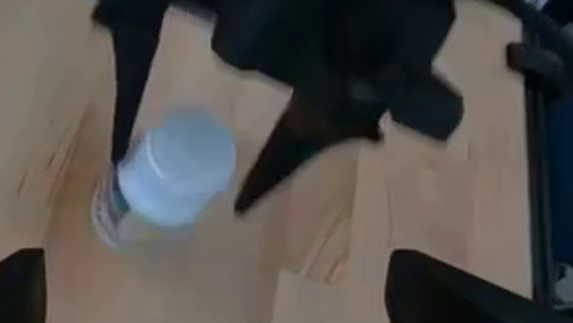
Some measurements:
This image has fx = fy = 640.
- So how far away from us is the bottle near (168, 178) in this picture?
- About 0.271 m
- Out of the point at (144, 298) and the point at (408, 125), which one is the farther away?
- The point at (144, 298)
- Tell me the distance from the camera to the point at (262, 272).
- About 0.383 m
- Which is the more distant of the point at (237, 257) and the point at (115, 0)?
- The point at (237, 257)
